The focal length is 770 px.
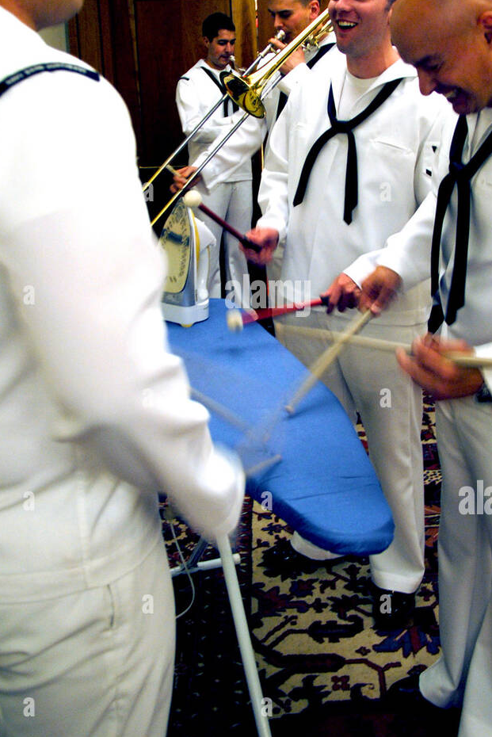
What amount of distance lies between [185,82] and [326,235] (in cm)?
311

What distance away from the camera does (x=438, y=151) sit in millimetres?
1971

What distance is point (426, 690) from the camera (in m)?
2.06

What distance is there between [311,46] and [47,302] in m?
3.05

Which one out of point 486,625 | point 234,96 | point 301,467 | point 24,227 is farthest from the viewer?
point 234,96

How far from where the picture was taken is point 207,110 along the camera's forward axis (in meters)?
5.02

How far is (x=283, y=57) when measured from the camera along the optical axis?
2956mm

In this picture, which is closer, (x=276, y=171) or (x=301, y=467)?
(x=301, y=467)

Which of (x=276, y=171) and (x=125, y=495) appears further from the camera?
(x=276, y=171)

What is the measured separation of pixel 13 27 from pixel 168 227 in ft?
5.54

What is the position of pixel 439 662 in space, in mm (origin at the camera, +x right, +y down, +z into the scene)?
(509, 772, 2060)

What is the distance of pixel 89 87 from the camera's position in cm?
81

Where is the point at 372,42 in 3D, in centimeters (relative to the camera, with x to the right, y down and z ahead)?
(38, -97, 225)

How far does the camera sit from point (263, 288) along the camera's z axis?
5.33 m

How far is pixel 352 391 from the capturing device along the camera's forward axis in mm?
2454

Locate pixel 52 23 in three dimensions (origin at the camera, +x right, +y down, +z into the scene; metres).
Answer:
(-0.25, -0.45, 1.00)

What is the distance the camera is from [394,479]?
2413 millimetres

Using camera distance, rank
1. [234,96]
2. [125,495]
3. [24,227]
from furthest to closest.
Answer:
[234,96], [125,495], [24,227]

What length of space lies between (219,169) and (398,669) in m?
2.89

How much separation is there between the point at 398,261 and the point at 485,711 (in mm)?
1115

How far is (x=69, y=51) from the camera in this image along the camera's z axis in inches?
232

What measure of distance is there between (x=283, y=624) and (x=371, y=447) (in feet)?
1.99

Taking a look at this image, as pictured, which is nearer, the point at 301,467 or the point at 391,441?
the point at 301,467
